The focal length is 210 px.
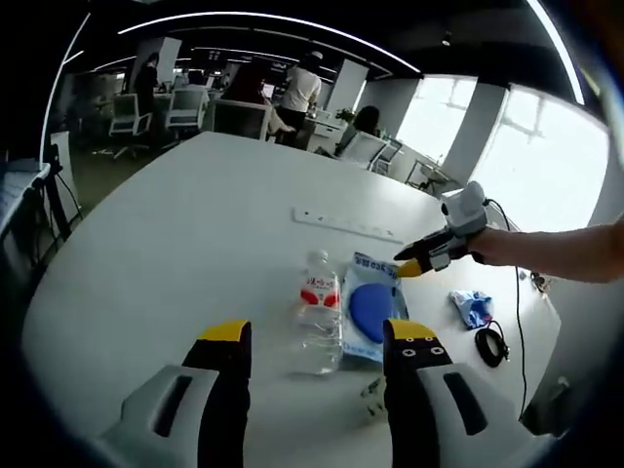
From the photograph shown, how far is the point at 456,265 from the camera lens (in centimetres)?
52.0

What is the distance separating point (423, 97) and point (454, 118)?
3.866 feet

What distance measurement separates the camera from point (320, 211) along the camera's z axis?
0.500m

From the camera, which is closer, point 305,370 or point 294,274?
point 305,370

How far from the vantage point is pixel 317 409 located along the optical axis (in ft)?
0.523

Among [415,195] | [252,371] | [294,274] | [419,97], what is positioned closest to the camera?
[252,371]

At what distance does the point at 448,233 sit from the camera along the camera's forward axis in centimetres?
30.4

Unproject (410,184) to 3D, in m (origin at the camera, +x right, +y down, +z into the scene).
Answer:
(1.473, -0.748, 2.938)

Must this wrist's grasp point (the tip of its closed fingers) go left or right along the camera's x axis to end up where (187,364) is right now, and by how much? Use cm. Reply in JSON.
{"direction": "left", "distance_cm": 5.0}

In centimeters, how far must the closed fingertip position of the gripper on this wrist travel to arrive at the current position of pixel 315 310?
9.2

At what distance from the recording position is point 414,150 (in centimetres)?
317.3

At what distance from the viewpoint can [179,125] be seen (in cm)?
192.3

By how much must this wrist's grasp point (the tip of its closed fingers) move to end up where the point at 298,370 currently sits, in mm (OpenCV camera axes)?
(-18, 104, 69)

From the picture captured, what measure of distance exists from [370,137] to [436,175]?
163.0 cm

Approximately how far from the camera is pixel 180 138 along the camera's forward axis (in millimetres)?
2076

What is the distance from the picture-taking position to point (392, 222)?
0.591 m

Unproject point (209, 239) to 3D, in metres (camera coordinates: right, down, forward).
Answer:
(-0.179, 0.011, 0.307)

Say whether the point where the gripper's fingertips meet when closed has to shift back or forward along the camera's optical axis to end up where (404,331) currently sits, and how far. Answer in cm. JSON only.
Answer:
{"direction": "back", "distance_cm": 3.4}

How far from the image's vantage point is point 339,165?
0.910 metres

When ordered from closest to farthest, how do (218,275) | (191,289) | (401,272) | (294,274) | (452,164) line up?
(191,289)
(218,275)
(294,274)
(401,272)
(452,164)

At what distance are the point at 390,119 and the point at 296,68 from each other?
125.31 inches

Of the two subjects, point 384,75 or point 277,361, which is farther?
point 384,75

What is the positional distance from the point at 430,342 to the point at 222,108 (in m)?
1.668

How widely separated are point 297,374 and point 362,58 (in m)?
5.964

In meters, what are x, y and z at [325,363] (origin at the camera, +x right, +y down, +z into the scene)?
(0.009, 0.141, 0.189)

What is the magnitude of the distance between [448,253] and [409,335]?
0.270 meters

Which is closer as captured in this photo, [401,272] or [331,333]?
[331,333]
